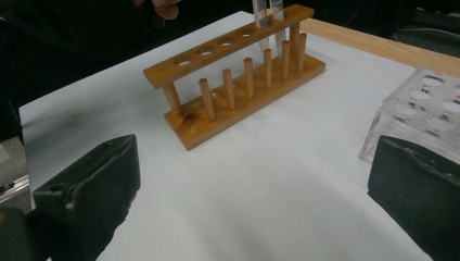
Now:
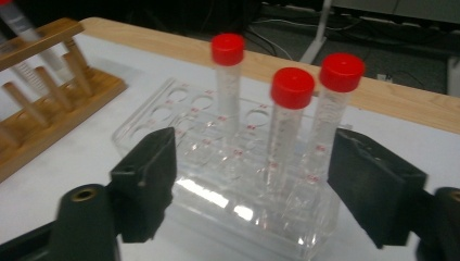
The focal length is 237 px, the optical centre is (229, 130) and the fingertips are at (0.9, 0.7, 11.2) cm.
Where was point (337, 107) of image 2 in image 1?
out of view
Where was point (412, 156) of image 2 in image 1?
out of view
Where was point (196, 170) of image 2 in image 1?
out of view
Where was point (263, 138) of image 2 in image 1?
out of view
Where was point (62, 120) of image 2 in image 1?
[279, 86]
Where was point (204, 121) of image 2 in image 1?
out of view
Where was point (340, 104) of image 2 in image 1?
out of view
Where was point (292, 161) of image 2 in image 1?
out of view
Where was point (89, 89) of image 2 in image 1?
[302, 66]
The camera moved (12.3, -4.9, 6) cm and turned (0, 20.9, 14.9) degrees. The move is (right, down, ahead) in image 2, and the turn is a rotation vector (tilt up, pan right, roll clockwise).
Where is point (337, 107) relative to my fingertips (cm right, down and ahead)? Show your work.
Same point in image 1: out of view, so can't triangulate
Depth ≈ 13.2 cm
Right of the camera = (x - centre x) × depth / focal length = (337 - 229) × 13.2 / 237 = 6.0 cm
Down from the camera = (y - centre y) × depth / focal length = (107 - 130) × 13.2 / 237 = -1.3 cm
From the fingertips = (right, down, depth) - fingertips = (6.0, -1.3, 13.2) - (0.9, 0.7, 11.2) = (5.1, -2.0, 2.0) cm
Between the fingers? no
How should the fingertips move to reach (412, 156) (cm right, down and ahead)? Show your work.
Same point in image 1: out of view, so can't triangulate
Depth ≈ 23.1 cm
Right of the camera ≈ 18.1 cm
Down from the camera ≈ 2.6 cm
From the fingertips = (right, down, depth) - fingertips = (18.1, 2.6, 23.1) - (0.9, 0.7, 11.2) = (17.2, 1.9, 11.9) cm
Between the fingers? no
